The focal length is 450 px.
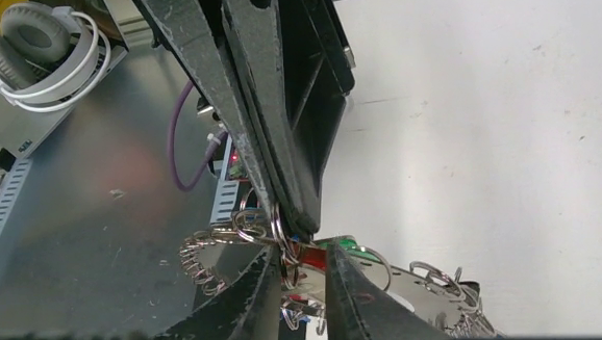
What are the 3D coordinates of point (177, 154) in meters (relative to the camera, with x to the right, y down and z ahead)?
(-0.164, -0.020, 0.604)

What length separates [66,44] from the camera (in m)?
0.760

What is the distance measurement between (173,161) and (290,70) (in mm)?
442

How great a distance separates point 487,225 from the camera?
42.1 centimetres

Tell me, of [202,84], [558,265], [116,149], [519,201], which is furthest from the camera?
[116,149]

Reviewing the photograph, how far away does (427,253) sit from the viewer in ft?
1.387

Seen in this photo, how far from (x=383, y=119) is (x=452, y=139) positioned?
8.4 cm

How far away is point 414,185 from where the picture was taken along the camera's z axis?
0.468 meters

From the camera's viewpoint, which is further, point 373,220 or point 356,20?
point 356,20

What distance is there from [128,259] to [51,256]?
0.399 ft

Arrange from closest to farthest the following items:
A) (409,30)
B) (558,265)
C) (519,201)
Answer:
(558,265)
(519,201)
(409,30)

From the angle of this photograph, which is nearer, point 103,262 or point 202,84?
point 202,84

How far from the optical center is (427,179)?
46.7 cm

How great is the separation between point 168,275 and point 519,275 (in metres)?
0.361

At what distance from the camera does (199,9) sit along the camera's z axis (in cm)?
15.9

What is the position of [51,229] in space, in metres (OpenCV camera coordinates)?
(-0.332, 0.080, 0.596)

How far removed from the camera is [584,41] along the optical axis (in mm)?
506

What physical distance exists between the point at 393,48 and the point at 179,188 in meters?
0.327

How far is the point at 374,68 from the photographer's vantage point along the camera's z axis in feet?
1.899

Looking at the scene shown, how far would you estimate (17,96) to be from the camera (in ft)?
2.228

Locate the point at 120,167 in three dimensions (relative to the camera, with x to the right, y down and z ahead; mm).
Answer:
(-248, -2, 621)

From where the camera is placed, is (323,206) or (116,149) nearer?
(323,206)

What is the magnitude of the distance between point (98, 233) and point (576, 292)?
52.8 cm
